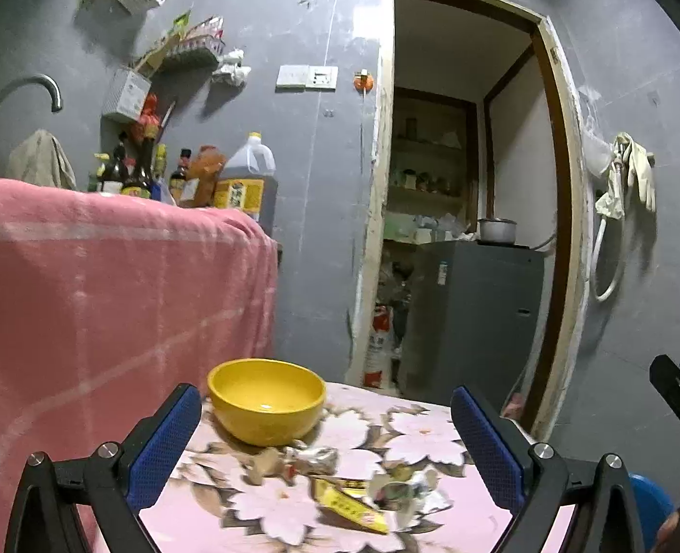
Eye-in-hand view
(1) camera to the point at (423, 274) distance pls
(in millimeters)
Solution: About 1423 mm.
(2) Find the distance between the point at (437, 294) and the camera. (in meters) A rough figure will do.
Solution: About 1.23 m.
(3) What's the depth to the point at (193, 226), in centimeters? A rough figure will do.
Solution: About 28 cm.
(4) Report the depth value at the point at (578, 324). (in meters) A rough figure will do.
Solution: About 0.74 m.
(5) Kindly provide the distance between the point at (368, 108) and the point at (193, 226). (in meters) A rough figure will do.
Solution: About 0.65 m.
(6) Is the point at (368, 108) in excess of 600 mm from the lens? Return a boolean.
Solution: True
